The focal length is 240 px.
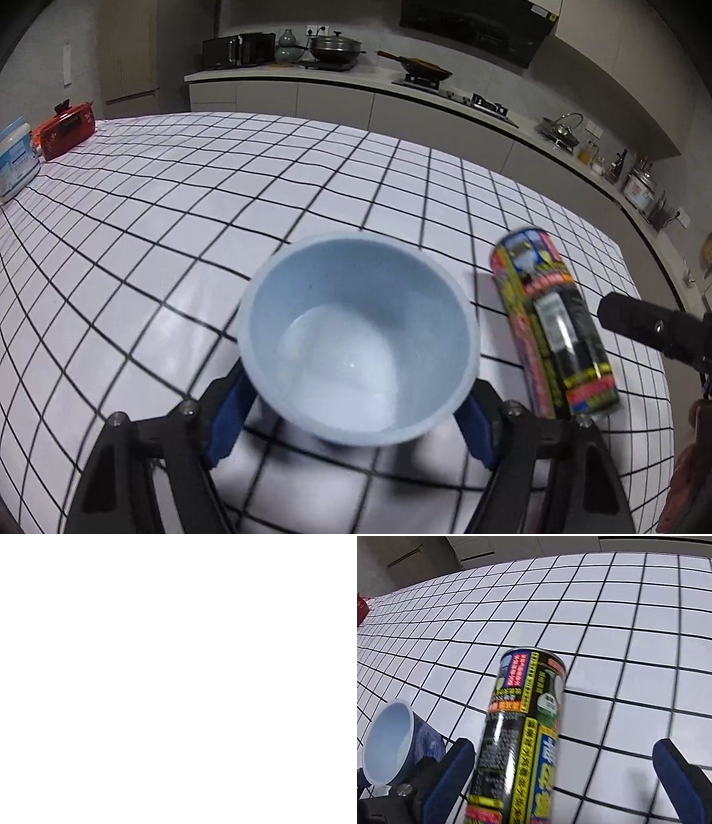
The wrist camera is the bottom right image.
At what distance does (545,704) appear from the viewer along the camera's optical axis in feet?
0.484

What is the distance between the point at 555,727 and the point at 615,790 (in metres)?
0.058

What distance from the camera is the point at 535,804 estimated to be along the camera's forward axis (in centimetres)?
11.5

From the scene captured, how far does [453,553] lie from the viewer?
1.915 m

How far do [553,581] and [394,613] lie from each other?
427 millimetres

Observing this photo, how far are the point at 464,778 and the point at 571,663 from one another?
0.140 metres

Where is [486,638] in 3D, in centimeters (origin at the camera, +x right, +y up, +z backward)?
(-5.9, 4.9, -27.8)

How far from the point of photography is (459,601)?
14.53 inches

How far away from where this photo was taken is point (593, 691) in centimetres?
18.4

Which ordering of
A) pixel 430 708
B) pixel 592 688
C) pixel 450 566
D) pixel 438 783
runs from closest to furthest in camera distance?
pixel 438 783 → pixel 592 688 → pixel 430 708 → pixel 450 566

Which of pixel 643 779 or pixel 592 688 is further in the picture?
pixel 592 688

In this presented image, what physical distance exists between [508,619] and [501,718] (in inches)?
6.81

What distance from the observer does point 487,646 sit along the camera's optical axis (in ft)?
0.882

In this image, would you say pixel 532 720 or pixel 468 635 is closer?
pixel 532 720

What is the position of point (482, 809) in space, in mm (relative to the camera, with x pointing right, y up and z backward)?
(-30, -69, -111)

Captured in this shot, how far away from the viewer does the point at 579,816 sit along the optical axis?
0.135 meters

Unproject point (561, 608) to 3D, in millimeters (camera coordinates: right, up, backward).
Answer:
(29, 82, -258)

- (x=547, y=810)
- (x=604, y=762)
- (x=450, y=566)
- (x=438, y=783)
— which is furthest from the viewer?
(x=450, y=566)

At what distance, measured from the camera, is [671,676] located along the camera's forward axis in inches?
6.43

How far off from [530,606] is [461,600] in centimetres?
15.5

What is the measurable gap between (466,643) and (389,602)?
0.498 metres

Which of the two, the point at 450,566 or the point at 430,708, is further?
the point at 450,566

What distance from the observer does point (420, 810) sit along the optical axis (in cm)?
6.4
